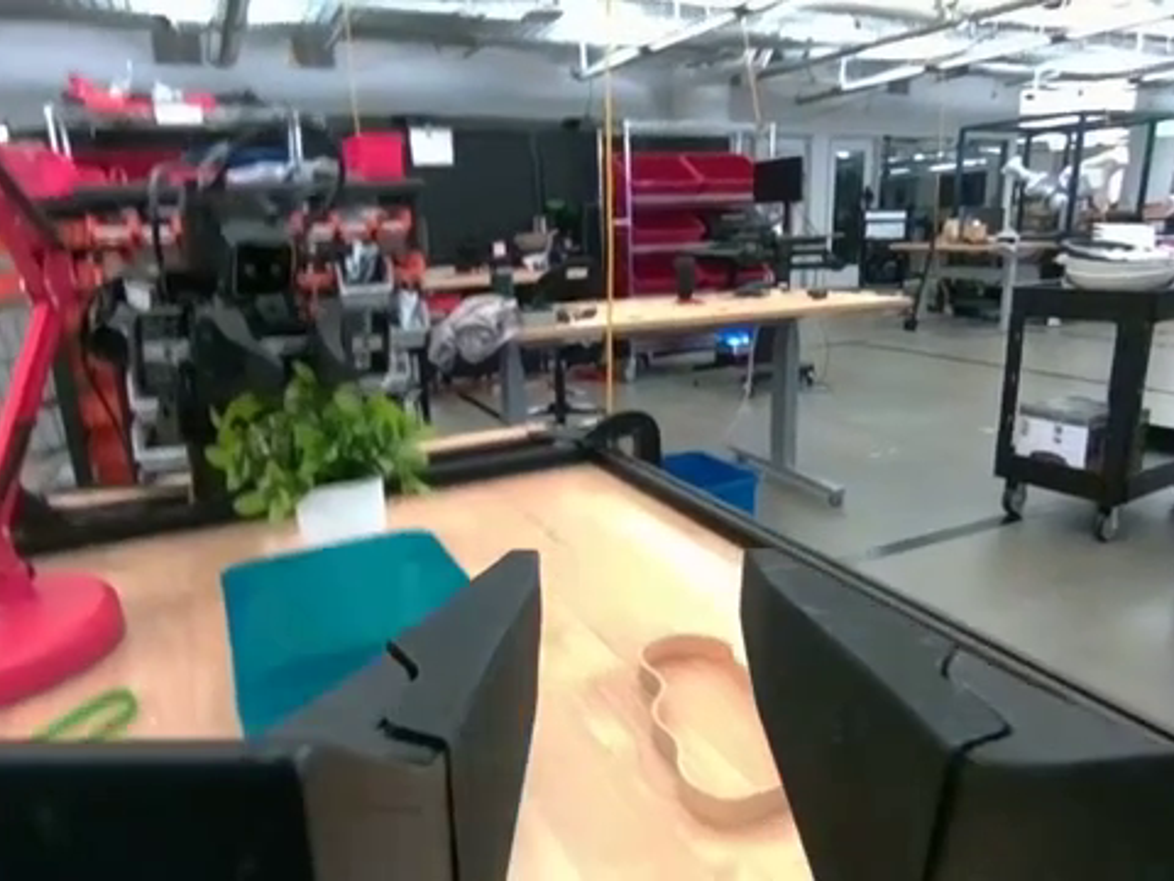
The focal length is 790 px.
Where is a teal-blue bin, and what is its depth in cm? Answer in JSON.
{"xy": [326, 600], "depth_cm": 48.7}
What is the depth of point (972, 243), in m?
5.337
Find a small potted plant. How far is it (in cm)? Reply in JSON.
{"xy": [309, 451], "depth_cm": 56.8}
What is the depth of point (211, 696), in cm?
45.4
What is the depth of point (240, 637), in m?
0.472
